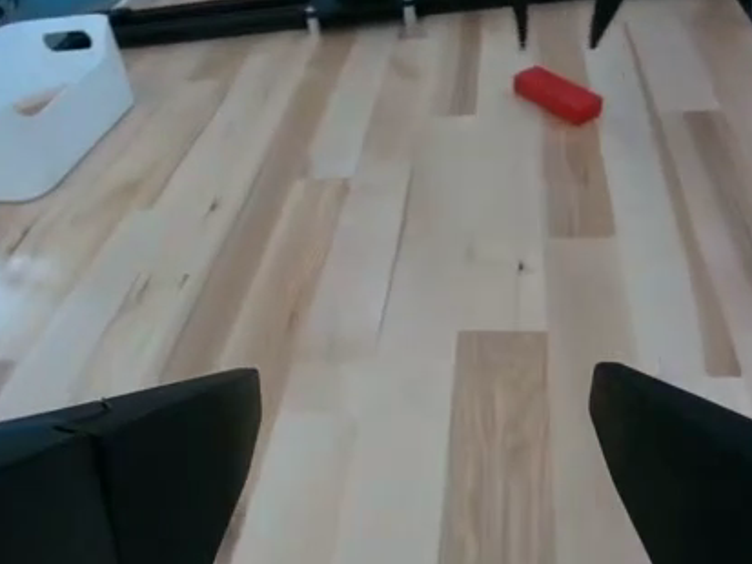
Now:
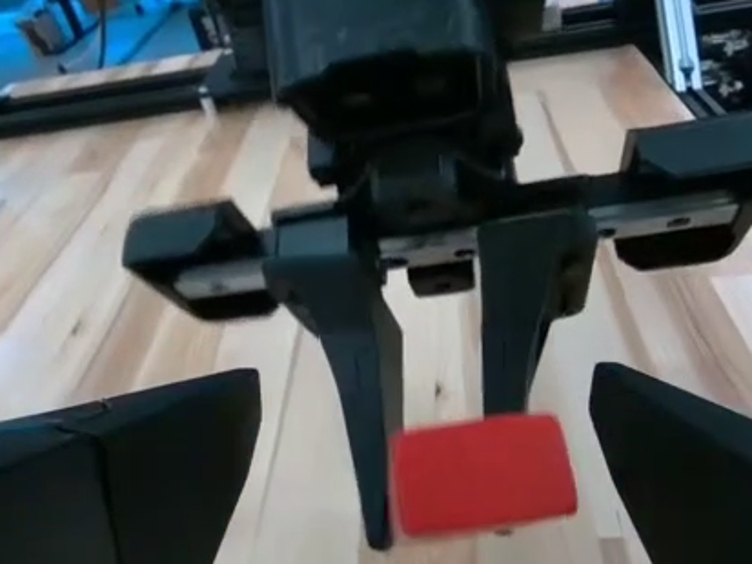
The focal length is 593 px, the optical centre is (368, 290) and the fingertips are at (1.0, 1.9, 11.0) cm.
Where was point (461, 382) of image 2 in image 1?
[541, 263]
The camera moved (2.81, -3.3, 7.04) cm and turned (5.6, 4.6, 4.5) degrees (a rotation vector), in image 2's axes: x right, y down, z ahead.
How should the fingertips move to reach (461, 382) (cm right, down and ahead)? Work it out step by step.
Same point in image 1: (541, 263)
Lens distortion: small
Without the rotation = (541, 263) rotated by (-5.6, -4.6, -4.5) degrees = (490, 310)
Disparity in y = 310 − 382 = -72 px
Pixels from centre = 310 − 290 = 20 px
Depth = (focal length × move down − pixels from centre × move ahead) / disparity = (593 × (-3.3) − 20 × 7.04) / (-72) = (-1956.9 − 140.8) / (-72) = -2097.7 / (-72) = 29.1 cm
Right of the camera = (x − centre x) × depth / focal length = (461 − 368) × 29.1 / 593 = 4.6 cm
Down from the camera = (y − centre y) × depth / focal length = (382 − 290) × 29.1 / 593 = 4.5 cm
From the fingertips = (right, down, depth) − fingertips = (4.6, 4.5, 29.1) − (1.0, 1.9, 11.0) = (3.6, 2.6, 18.1) cm
Would the fingertips close on that exact spot? no
